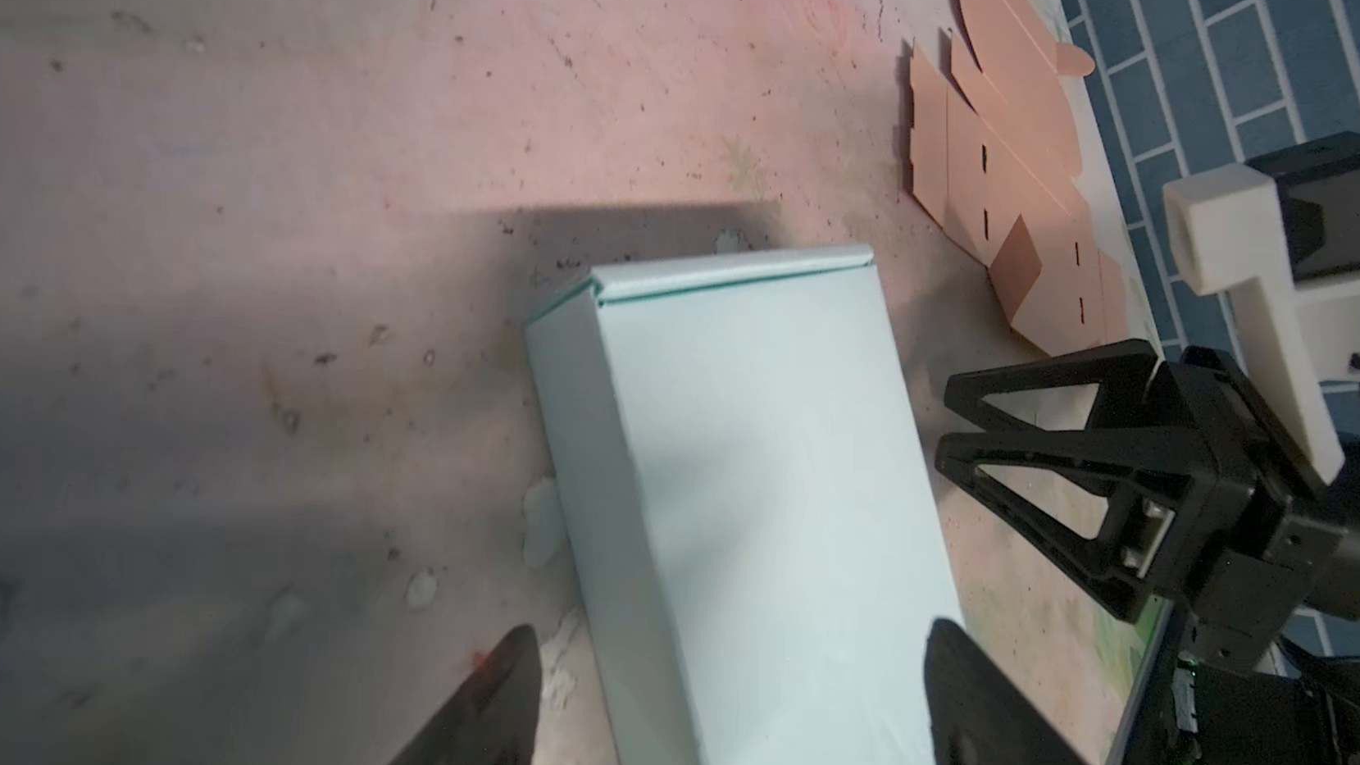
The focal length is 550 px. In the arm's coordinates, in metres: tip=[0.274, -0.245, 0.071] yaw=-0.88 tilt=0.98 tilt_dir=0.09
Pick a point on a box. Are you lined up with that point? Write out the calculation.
Box: at (747, 472)
Going straight down, the gripper lands at: (634, 623)
Error right in the picture ≈ 0.024 m
Error up in the picture ≈ 0.029 m
Picture right, in the arm's axes = (cos(yaw), sin(yaw)) = (cos(-0.88), sin(-0.88)) = (0.637, -0.771)
Picture up, in the arm's axes = (-sin(yaw), cos(yaw)) = (0.771, 0.637)
Move = error right × picture right + error up × picture up = 0.024 × (0.637, -0.771) + 0.029 × (0.771, 0.637) = (0.038, 0.000) m
New position = tip + move = (0.274, -0.245) + (0.038, 0.000) = (0.312, -0.245) m
Length of the move = √(0.038² + 0.000²) = 0.038 m
Lined up (within 0.02 m)? 0.038 ≥ 0.02, so no
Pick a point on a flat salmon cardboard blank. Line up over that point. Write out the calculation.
Flat salmon cardboard blank: at (1011, 175)
Going straight down, the gripper lands at: (634, 623)
Error right in the picture ≈ 0.301 m
Error up in the picture ≈ 0.223 m
Picture right, in the arm's axes = (cos(yaw), sin(yaw)) = (cos(-0.88), sin(-0.88)) = (0.637, -0.771)
Picture up, in the arm's axes = (-sin(yaw), cos(yaw)) = (0.771, 0.637)
Move = error right × picture right + error up × picture up = 0.301 × (0.637, -0.771) + 0.223 × (0.771, 0.637) = (0.364, -0.090) m
New position = tip + move = (0.274, -0.245) + (0.364, -0.090) = (0.638, -0.335) m
Length of the move = √(0.364² + (-0.090)²) = 0.375 m
Lined up to begin with (within 0.02 m)? 0.375 ≥ 0.02, so no
